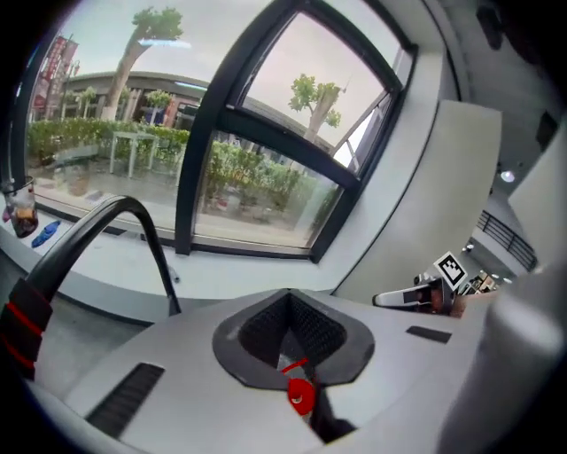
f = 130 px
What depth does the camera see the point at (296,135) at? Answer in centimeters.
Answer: Around 53.8 centimeters.
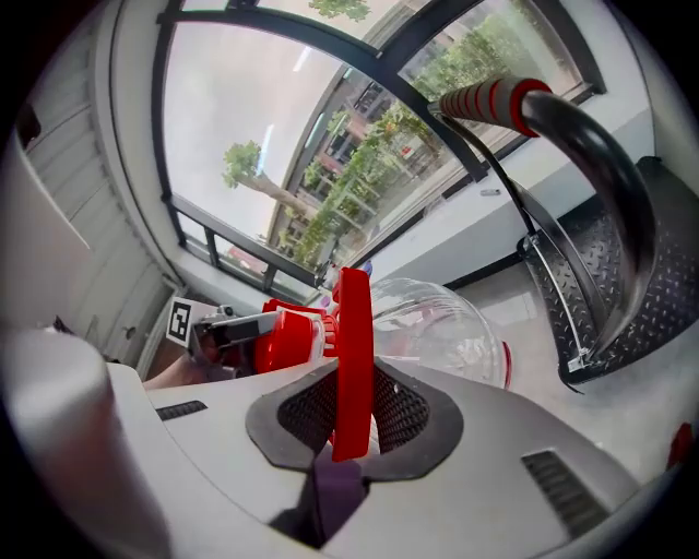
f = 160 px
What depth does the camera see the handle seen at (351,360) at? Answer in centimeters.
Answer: Around 9.2 centimeters.
